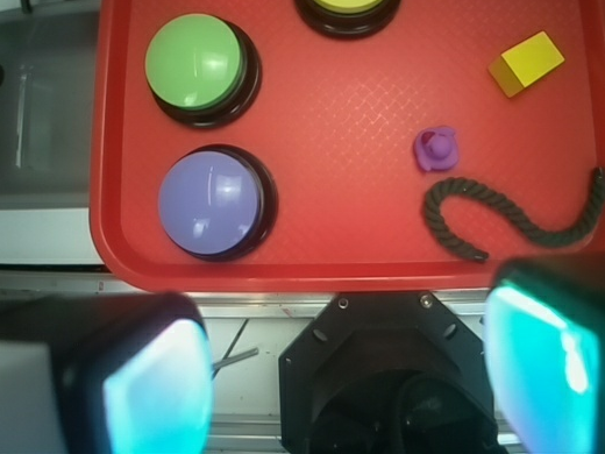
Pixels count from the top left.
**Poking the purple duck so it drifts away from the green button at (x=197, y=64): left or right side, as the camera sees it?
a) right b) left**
b

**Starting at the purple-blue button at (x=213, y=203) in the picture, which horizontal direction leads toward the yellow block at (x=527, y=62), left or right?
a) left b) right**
b

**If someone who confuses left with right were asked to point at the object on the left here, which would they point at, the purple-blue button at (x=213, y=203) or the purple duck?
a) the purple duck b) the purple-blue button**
a

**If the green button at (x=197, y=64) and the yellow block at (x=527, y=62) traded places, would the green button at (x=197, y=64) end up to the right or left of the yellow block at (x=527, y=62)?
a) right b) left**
a

